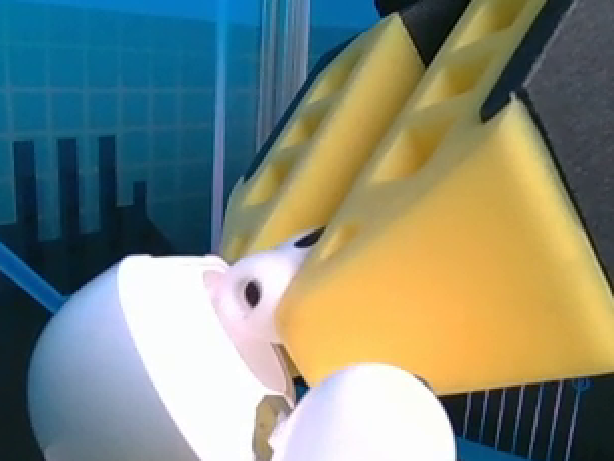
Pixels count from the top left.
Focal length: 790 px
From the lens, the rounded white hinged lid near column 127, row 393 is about 7 centimeters away.
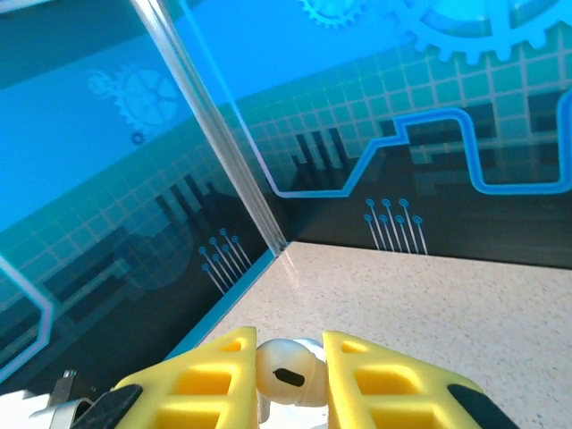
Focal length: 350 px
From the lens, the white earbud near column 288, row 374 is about 8 centimeters away.
